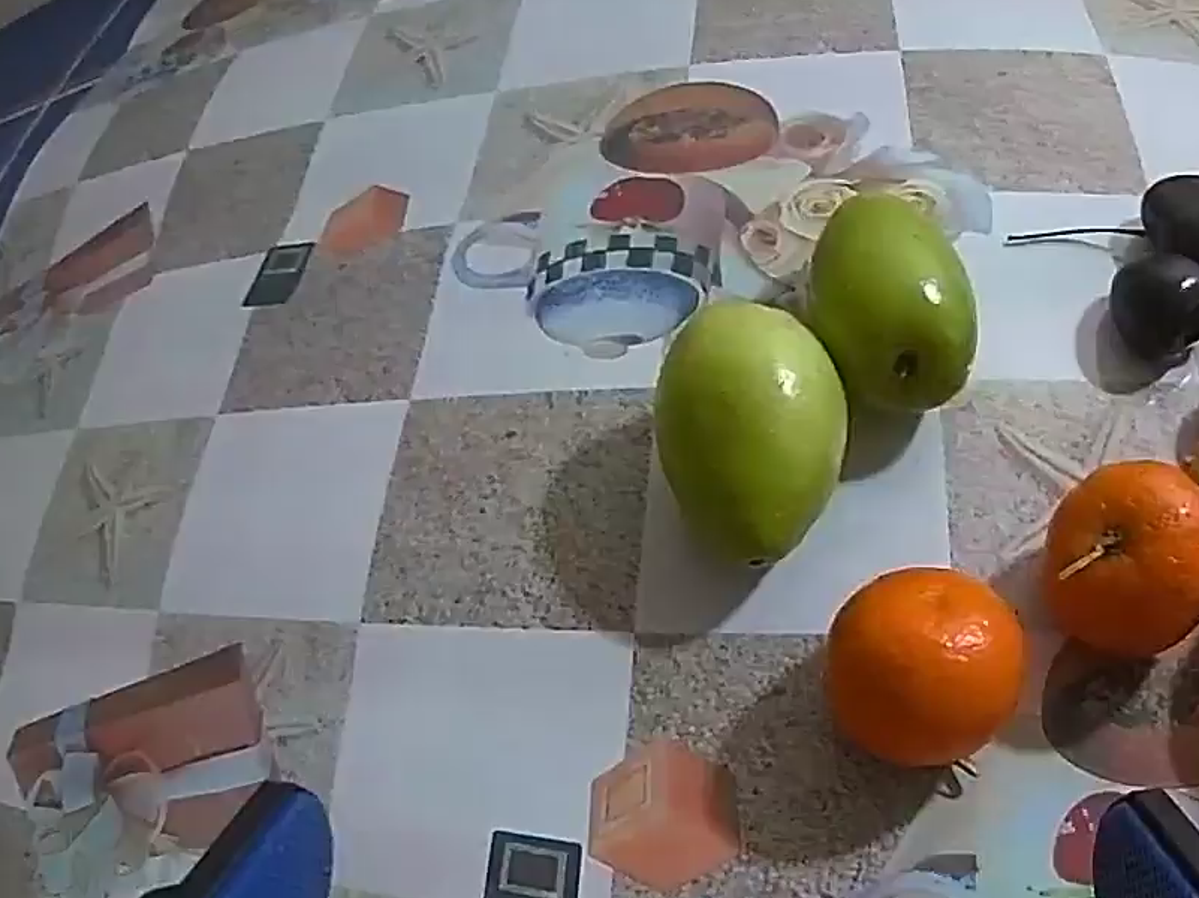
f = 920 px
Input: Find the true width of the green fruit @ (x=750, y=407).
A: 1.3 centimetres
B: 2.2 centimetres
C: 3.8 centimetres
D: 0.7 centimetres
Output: C: 3.8 centimetres
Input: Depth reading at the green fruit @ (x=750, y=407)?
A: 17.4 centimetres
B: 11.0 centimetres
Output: A: 17.4 centimetres
